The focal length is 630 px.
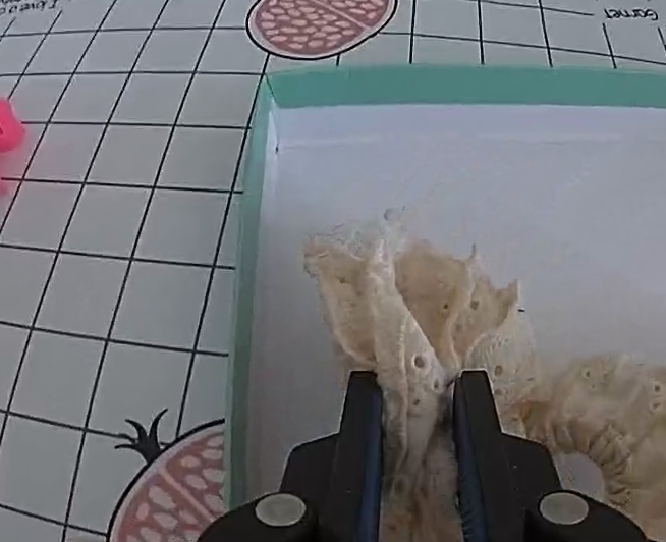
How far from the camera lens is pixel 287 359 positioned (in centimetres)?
17.9

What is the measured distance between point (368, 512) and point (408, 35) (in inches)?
8.30

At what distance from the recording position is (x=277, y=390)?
17.4 centimetres

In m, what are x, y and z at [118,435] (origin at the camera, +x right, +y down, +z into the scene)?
(-0.063, 0.048, 0.170)

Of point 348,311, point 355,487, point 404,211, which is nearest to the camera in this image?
point 355,487

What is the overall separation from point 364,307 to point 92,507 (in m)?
0.102

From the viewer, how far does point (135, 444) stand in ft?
0.553

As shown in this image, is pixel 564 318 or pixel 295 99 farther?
pixel 295 99

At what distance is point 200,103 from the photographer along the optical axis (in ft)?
0.764

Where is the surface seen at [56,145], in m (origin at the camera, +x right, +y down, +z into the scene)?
(-0.111, -0.048, 0.227)

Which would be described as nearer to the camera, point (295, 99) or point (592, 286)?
point (592, 286)

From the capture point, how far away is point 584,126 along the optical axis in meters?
0.206

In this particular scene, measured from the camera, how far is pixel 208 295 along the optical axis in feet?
0.628

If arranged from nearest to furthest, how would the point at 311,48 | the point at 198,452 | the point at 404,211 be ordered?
the point at 198,452 → the point at 404,211 → the point at 311,48

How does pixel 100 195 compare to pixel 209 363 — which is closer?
pixel 209 363

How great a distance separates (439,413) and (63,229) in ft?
0.507

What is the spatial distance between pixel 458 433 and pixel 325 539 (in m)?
0.033

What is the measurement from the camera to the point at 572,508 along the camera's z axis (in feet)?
0.253

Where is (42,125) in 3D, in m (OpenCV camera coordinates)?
(-0.121, -0.057, 0.233)

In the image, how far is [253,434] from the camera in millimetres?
168

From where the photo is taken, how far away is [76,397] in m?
0.176

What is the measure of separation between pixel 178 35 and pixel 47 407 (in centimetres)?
16.5
